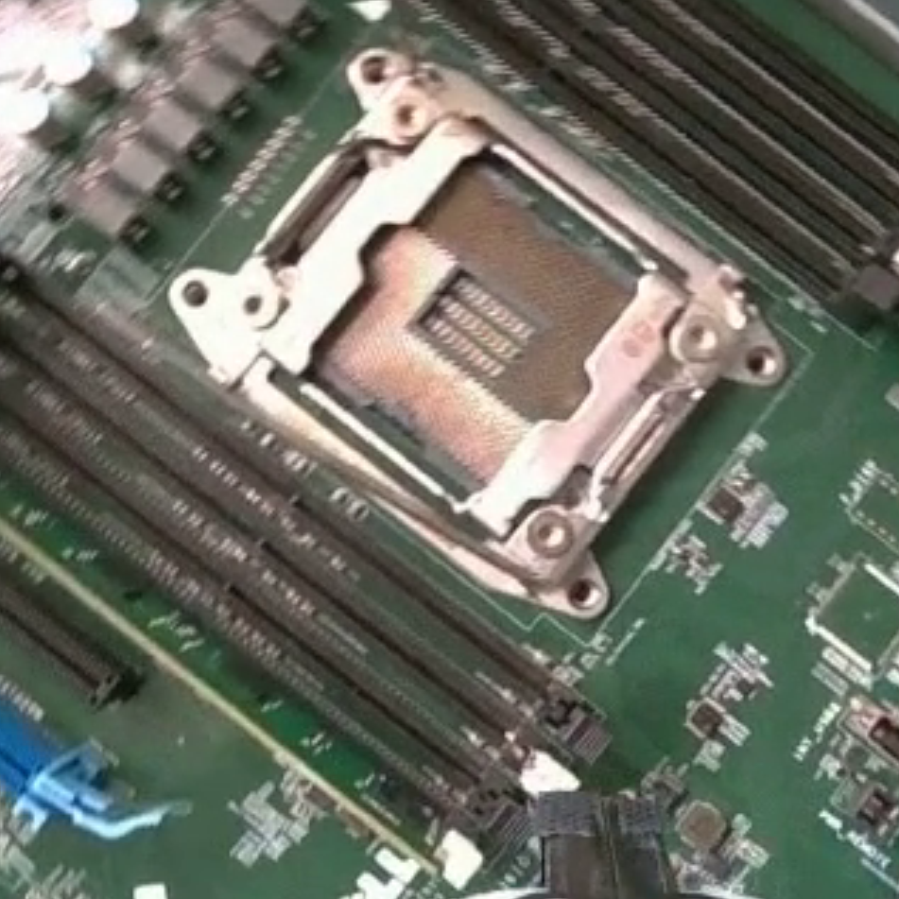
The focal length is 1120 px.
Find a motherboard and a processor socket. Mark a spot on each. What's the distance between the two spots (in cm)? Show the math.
Motherboard: at (282, 395), depth ≈ 21.5 cm
Processor socket: at (466, 321), depth ≈ 21.5 cm
Gap across the image ≈ 3.8 cm
Depth gap = 21.5 - 21.5 = 0.0 cm
Straight-line distance = √(gap across the image² + depth gap²) = √(3.8² + 0.0²) = 3.8 cm
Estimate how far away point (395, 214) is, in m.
0.21
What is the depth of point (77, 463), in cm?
21.1
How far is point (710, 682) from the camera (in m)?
0.21
